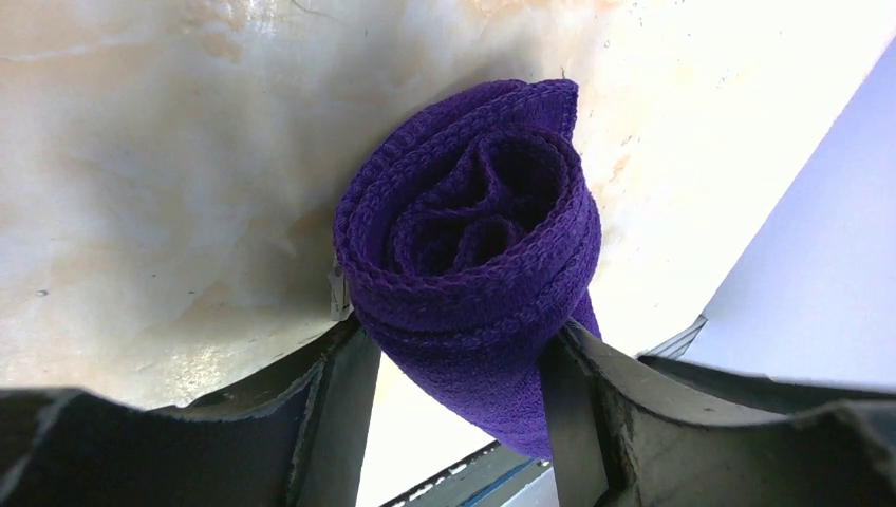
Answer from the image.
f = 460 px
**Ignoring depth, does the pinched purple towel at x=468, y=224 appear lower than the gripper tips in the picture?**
No

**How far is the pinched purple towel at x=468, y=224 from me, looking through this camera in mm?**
121mm

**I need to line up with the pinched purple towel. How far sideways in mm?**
Right 3mm

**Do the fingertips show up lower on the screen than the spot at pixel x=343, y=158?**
Yes

